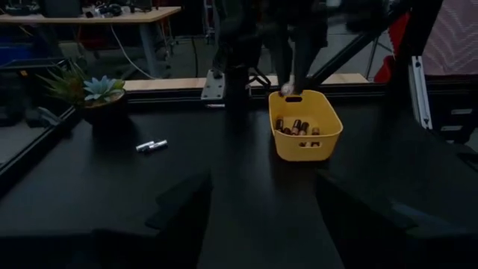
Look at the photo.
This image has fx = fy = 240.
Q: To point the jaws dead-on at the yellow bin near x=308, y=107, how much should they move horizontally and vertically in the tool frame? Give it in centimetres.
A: It's 12.1 cm right and 5.4 cm down.
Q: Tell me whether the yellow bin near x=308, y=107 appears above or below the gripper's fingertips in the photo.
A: In the photo, the yellow bin near x=308, y=107 is above the gripper's fingertips.
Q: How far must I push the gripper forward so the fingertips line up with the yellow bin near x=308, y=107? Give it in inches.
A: Around 14.5 in to go.
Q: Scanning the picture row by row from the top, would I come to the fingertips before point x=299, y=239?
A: Yes.
